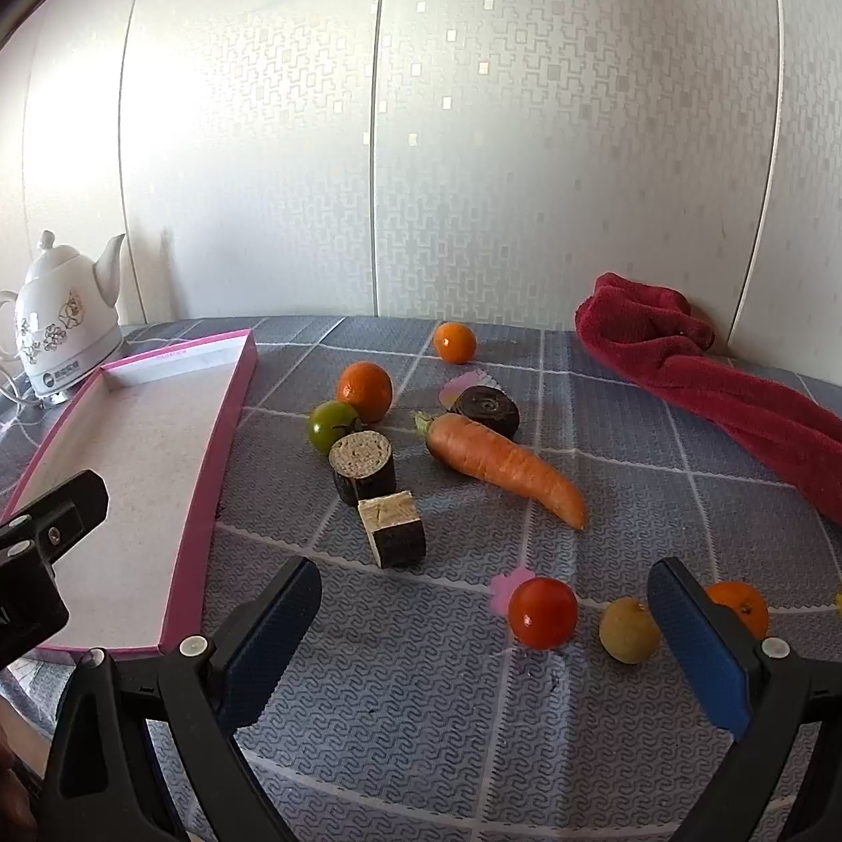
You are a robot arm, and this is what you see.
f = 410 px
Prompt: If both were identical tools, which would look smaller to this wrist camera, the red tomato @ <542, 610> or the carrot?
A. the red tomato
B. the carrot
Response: B

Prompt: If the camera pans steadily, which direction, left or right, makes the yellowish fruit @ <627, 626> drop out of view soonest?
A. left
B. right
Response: A

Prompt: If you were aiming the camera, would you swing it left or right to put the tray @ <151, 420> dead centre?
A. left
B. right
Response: A

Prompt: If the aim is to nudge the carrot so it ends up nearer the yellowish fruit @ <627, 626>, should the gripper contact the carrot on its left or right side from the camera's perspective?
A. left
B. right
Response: A

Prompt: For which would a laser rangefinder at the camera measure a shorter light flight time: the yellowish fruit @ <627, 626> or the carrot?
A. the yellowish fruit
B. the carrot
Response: A

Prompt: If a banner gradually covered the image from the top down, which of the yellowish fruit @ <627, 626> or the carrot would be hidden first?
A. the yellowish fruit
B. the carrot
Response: B

